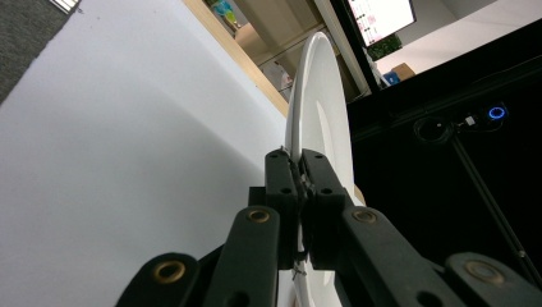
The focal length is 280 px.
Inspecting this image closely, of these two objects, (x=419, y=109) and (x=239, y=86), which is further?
(x=419, y=109)

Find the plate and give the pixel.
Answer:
(320, 96)

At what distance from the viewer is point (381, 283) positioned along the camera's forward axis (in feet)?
0.167

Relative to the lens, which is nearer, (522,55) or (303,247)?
(303,247)

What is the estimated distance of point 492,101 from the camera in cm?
101.6

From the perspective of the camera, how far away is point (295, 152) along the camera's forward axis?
0.417 ft

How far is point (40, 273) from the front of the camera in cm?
10.9

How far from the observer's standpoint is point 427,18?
94.68 inches

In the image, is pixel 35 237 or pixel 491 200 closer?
pixel 35 237

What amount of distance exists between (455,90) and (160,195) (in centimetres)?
122.9

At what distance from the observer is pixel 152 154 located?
18.0cm

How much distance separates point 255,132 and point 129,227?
191 mm

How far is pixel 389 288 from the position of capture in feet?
0.160

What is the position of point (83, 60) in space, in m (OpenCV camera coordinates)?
(-0.109, -0.054, 0.160)

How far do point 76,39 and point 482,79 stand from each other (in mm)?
1277

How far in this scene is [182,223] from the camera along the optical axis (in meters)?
0.181

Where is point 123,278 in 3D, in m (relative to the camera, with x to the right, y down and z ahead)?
(-0.073, 0.062, 0.136)

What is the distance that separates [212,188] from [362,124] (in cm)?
116.3
